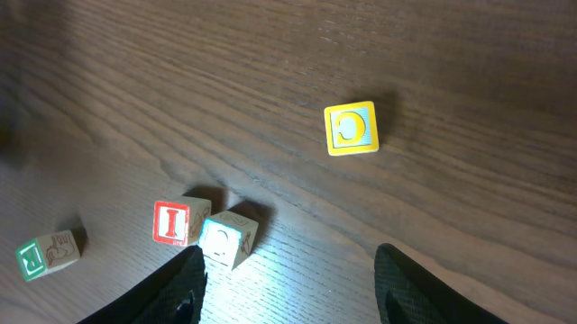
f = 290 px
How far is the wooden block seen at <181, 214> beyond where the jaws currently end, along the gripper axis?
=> About 0.099 m.
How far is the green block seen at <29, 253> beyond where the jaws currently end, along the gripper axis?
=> About 0.120 m.
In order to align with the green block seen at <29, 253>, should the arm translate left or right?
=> Left.
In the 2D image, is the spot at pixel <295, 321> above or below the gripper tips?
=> Below.
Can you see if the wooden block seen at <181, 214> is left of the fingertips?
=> Yes.
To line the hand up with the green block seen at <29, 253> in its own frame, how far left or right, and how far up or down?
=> Left: 0.221 m; down: 0.105 m.
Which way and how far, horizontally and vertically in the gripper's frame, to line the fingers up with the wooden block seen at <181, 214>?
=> Left: 0.074 m; down: 0.049 m.
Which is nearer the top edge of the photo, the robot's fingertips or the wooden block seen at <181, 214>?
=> The wooden block seen at <181, 214>.
